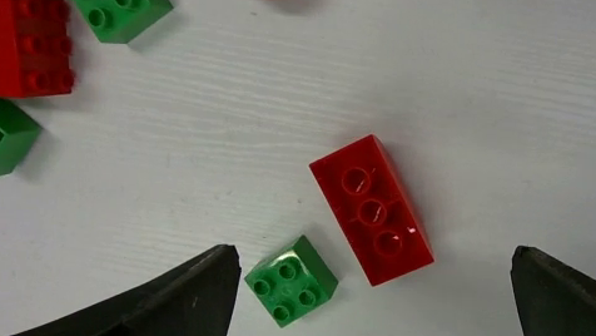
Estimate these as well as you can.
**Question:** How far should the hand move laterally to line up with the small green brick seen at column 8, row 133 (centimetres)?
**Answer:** left: 17.5 centimeters

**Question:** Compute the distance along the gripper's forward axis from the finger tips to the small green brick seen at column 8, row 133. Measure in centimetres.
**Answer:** 8.9 centimeters

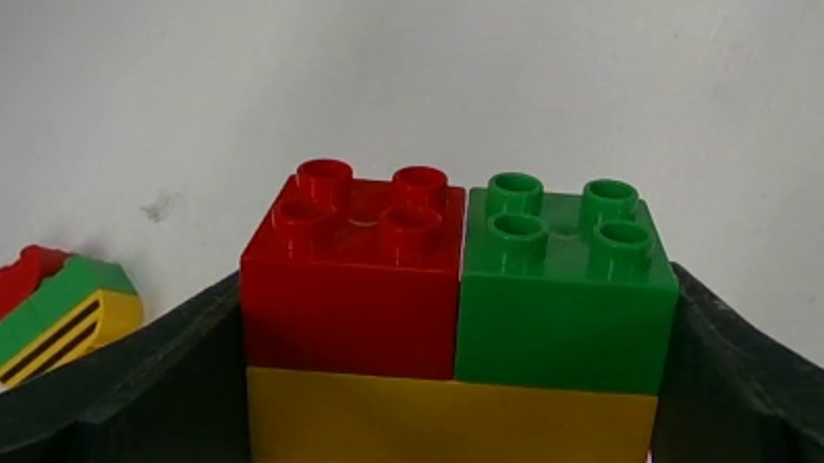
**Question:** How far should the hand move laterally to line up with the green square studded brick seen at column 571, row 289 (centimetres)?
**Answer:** right: 1.9 centimeters

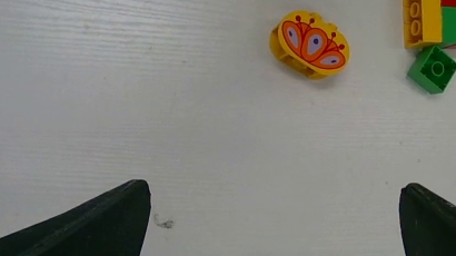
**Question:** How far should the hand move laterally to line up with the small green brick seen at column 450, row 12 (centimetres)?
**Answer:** right: 14.8 centimeters

